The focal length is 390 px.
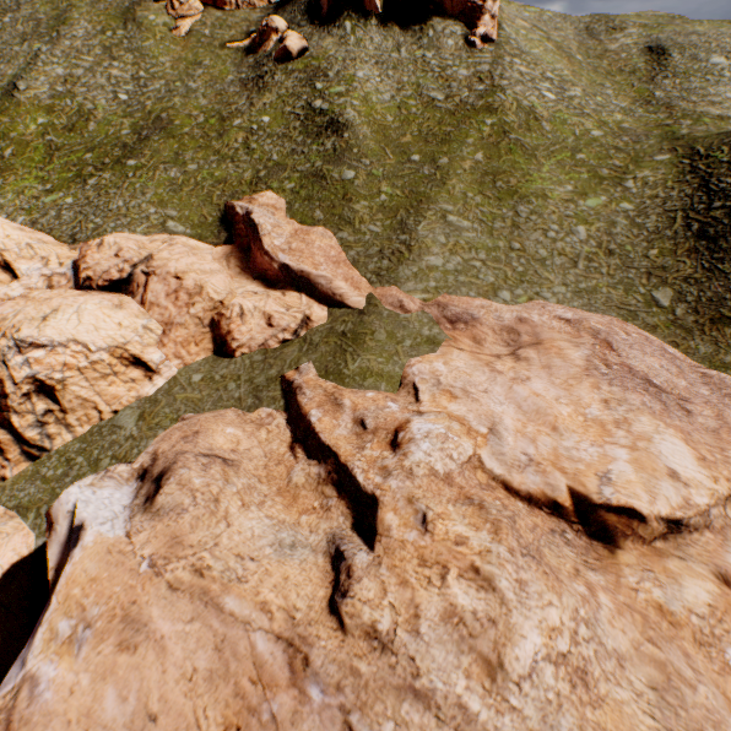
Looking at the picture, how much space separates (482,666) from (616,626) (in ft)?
18.7

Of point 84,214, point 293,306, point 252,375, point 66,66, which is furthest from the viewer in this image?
point 66,66

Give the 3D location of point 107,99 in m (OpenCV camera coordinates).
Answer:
(-31.42, -32.40, 47.50)

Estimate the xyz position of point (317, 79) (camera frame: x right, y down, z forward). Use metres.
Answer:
(-5.45, -32.42, 43.72)

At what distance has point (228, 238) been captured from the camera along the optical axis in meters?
34.4

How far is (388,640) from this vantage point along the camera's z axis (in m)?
12.5

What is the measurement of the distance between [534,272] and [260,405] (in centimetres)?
2112

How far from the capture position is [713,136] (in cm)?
3218

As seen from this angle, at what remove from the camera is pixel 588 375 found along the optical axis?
21576mm

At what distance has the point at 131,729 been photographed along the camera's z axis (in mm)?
12442

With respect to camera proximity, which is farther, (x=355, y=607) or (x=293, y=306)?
(x=293, y=306)

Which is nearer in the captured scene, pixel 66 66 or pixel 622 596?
pixel 622 596

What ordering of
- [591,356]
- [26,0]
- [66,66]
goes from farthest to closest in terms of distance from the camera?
[26,0] → [66,66] → [591,356]

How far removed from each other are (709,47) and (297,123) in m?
51.3

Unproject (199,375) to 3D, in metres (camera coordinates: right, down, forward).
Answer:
(-11.21, 0.67, 26.69)

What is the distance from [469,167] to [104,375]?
3310 centimetres

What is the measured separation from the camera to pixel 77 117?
45.7 m

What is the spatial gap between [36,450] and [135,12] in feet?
207

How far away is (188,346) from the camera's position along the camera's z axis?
27234 mm

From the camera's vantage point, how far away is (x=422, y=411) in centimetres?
2096

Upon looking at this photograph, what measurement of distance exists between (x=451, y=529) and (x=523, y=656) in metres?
4.22

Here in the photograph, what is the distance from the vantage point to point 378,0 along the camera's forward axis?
45.7 metres

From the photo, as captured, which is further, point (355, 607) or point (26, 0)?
point (26, 0)
